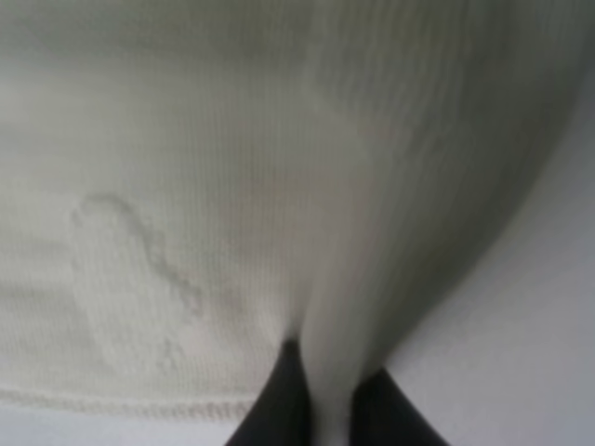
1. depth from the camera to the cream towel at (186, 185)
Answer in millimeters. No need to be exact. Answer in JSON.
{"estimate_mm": 111}
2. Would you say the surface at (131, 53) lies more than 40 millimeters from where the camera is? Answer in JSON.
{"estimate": true}
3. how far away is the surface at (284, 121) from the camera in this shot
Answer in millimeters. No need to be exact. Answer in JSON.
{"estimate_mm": 104}
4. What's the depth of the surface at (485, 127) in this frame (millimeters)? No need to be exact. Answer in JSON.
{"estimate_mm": 101}
